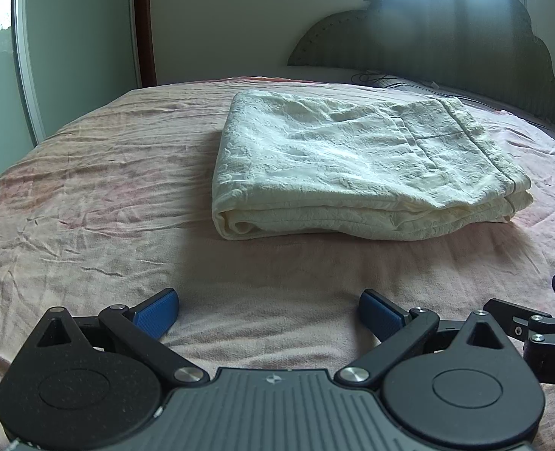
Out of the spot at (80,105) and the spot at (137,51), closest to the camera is the spot at (80,105).
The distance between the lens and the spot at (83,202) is 21.6 centimetres.
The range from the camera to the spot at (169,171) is 25.7 centimetres.
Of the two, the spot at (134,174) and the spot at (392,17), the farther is the spot at (392,17).
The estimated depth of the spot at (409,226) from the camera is 18.0 centimetres.
